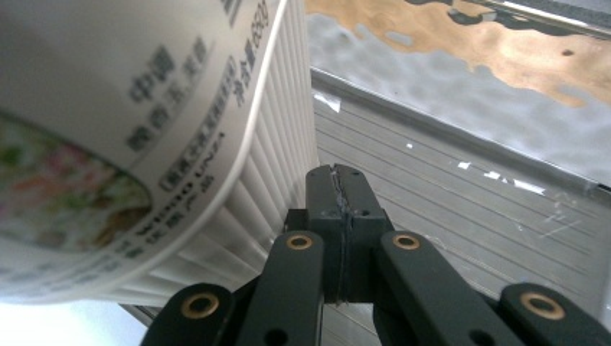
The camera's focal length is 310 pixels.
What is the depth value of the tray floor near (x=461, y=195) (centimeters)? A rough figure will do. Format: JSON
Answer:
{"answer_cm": 16}
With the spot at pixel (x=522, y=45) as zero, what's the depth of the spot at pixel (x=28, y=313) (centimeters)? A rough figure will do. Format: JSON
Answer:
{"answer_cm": 3}
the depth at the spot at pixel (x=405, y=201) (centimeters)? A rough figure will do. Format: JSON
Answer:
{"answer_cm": 16}
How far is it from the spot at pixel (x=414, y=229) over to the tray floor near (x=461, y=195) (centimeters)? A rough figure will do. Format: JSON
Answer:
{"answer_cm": 3}
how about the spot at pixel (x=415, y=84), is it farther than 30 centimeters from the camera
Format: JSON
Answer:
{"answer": false}
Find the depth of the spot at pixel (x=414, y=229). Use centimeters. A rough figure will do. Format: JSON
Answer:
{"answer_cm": 16}
